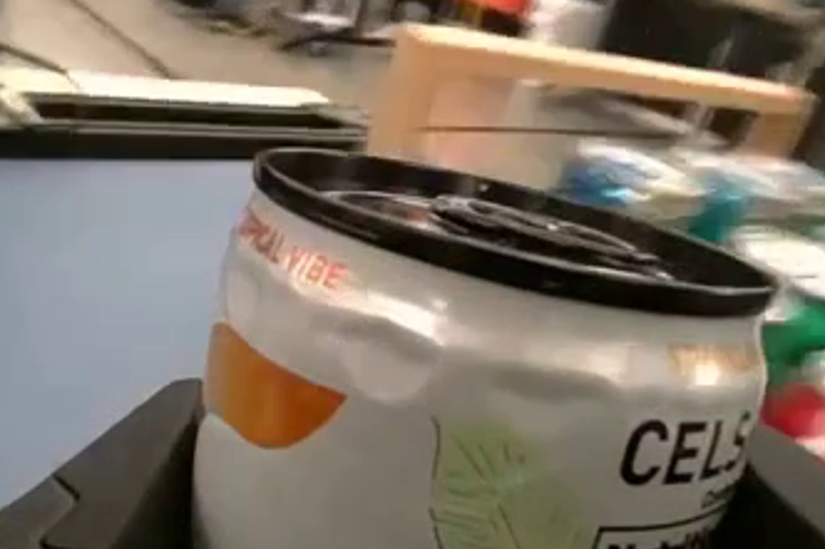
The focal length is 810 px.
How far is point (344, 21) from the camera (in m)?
4.543
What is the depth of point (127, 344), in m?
0.358
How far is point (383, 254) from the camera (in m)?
0.069
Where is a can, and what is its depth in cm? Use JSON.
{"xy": [490, 460], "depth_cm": 6.8}
